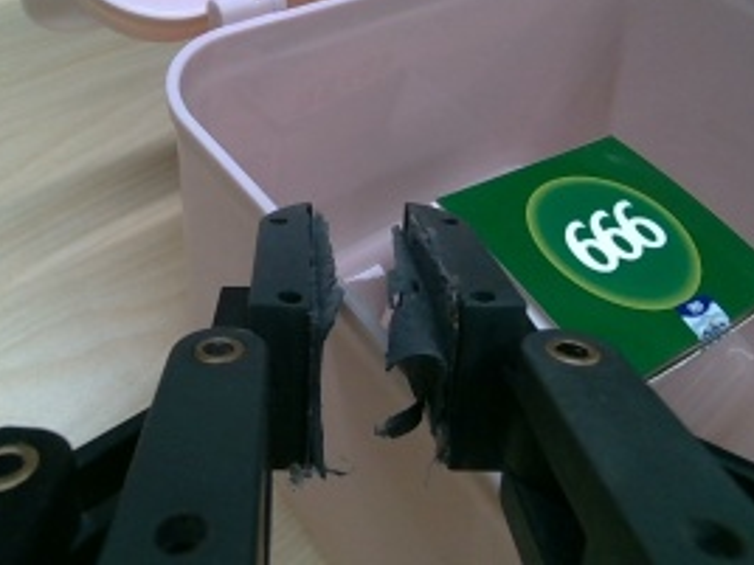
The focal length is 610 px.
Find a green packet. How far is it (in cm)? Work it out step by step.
Pixel: (628, 262)
Edge pixels: (520, 170), (715, 339)
Size in the image = √((715 − 520)² + (339 − 170)²) = 258 px
Physical size ≈ 7.5 cm
Distance from the camera = focal length × physical size / size in the image = 610 × 7.5 / 258 = 17.7 cm
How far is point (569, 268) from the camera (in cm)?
17.6
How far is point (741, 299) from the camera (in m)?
0.178
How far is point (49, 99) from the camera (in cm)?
31.3
